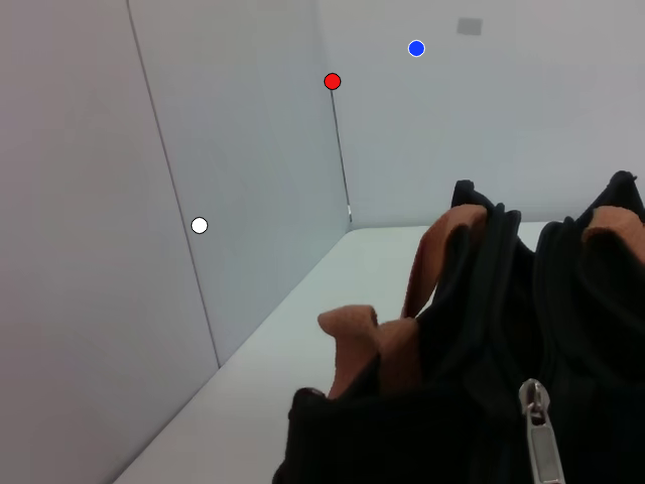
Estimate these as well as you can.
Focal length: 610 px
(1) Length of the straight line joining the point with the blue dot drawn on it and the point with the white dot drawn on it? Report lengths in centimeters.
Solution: It's about 40.5 centimeters.
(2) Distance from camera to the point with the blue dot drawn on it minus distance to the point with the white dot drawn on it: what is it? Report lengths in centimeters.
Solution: It's 21.2 centimeters farther away.
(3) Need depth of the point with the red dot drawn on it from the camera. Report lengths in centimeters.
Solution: Its depth is about 87.7 centimeters.
